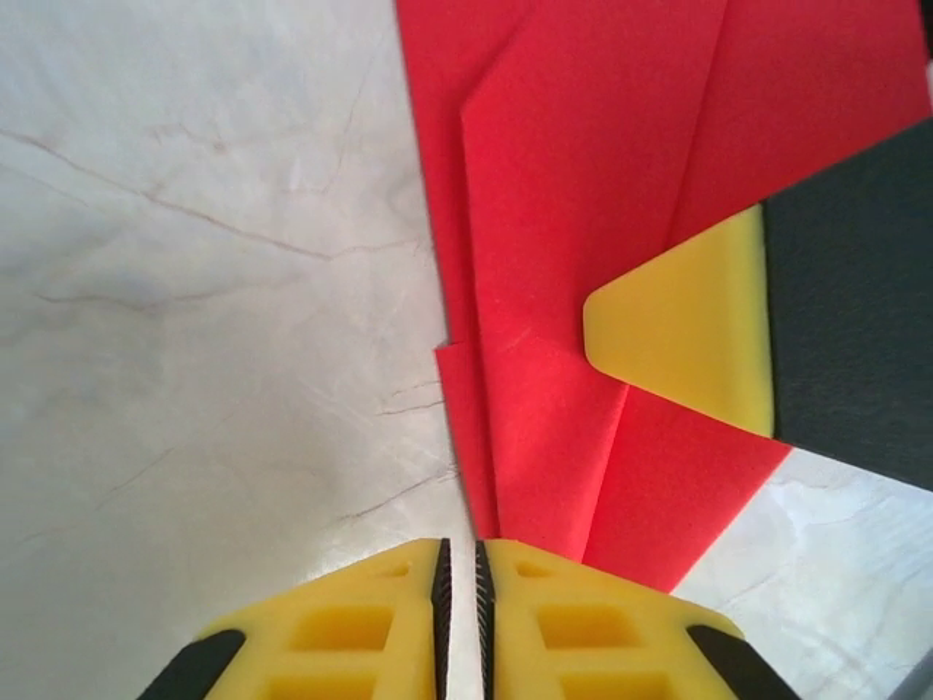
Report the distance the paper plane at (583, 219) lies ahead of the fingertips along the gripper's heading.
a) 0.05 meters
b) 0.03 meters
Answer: a
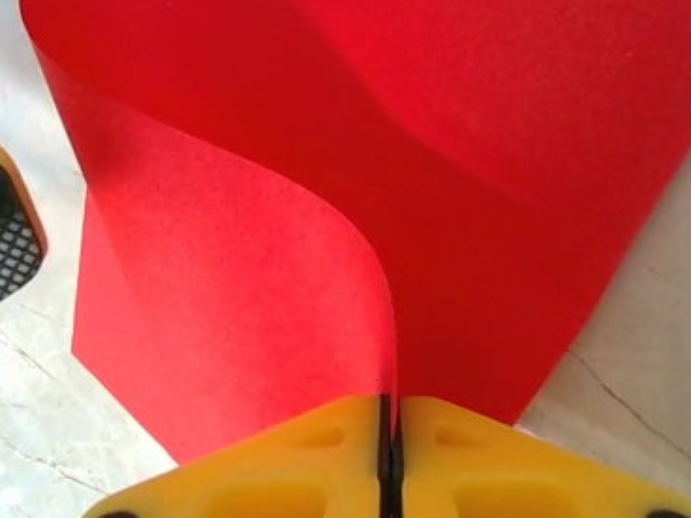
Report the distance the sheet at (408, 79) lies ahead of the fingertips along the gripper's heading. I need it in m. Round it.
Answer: 0.02 meters.
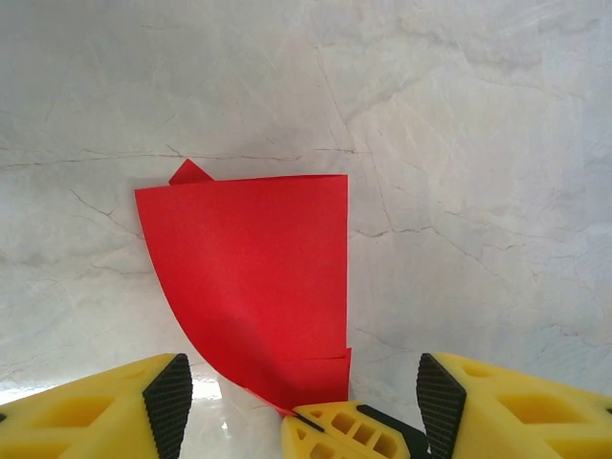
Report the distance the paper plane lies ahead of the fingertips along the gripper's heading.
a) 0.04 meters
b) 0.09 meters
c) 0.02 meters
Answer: b
